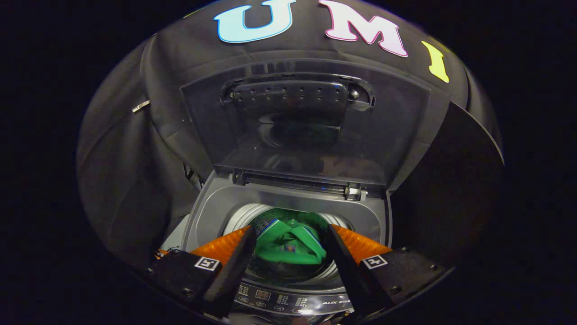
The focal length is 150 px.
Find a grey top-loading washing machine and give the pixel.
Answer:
(288,205)

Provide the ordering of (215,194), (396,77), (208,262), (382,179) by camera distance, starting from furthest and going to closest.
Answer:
(215,194), (382,179), (396,77), (208,262)

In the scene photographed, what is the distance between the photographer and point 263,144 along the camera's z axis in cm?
21.7

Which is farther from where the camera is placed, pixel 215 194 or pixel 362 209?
pixel 215 194

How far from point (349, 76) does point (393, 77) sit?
0.06 metres

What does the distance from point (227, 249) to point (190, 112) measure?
0.779ft

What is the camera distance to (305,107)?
155mm

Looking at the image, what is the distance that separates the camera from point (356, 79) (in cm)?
12.0

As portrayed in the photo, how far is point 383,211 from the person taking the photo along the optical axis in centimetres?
21.0

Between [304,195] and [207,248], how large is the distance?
0.19m

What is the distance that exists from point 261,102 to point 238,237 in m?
0.17

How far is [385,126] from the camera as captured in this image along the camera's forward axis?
15.3 centimetres

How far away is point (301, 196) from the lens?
25.7cm

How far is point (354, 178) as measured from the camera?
230 mm

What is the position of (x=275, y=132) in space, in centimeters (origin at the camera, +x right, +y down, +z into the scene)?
(-2.3, -5.7, 19.3)

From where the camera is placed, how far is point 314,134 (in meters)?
0.19

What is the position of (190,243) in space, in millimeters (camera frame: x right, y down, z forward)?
(-196, 165, 195)

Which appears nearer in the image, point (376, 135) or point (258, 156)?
point (376, 135)
